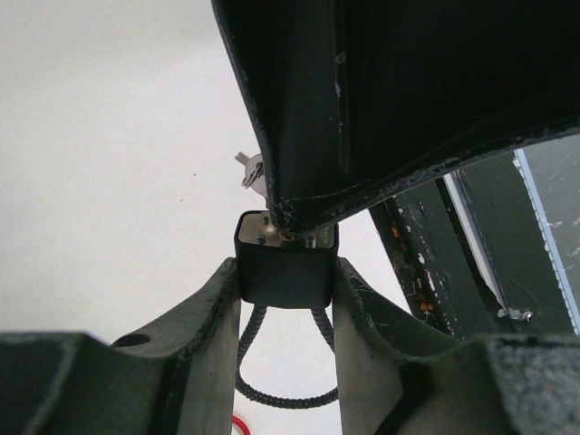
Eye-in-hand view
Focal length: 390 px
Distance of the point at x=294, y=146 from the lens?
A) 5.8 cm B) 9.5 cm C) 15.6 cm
B
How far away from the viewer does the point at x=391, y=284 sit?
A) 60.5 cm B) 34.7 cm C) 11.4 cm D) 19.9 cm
B
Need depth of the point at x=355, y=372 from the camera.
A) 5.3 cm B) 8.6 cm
B
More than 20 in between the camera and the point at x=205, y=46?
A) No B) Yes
A
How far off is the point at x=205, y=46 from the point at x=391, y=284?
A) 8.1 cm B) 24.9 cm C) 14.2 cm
B
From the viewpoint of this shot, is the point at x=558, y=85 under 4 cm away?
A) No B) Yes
A
